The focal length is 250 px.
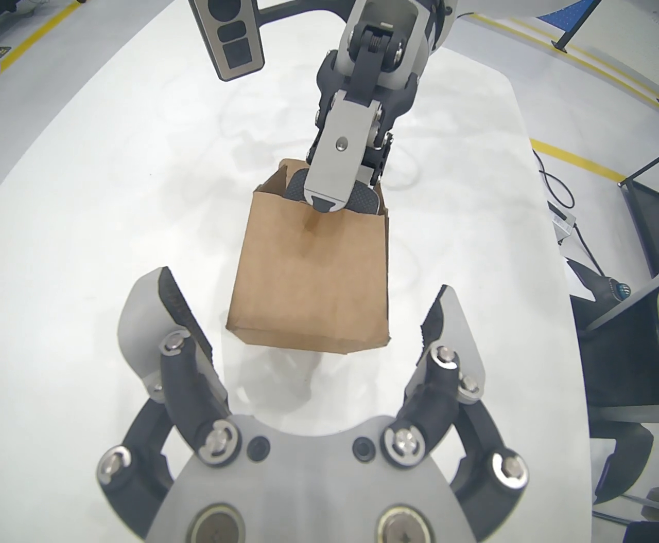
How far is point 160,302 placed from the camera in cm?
8.5

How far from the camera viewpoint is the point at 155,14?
4.314ft

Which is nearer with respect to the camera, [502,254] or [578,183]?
[502,254]

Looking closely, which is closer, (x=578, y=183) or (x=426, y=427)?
(x=426, y=427)

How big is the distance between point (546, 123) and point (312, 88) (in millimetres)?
1992

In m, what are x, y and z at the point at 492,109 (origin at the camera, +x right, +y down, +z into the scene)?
(0.287, -0.268, 0.376)

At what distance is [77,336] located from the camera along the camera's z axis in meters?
0.167

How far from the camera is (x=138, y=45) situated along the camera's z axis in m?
0.292

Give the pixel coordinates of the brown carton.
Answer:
(309,256)

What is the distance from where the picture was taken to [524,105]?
4.838 feet

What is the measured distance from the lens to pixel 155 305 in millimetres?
83

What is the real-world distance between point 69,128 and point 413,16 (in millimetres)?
324

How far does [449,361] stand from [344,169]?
3.21 inches

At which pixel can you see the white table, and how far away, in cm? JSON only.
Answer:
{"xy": [103, 205], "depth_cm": 20.7}

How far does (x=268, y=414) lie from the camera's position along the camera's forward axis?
16.9 centimetres

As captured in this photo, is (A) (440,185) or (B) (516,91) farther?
(B) (516,91)

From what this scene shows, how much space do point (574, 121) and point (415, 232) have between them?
2329 millimetres

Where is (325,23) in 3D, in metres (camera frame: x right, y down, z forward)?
(0.017, -0.412, 0.378)

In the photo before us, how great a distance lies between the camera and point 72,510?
12.6 cm
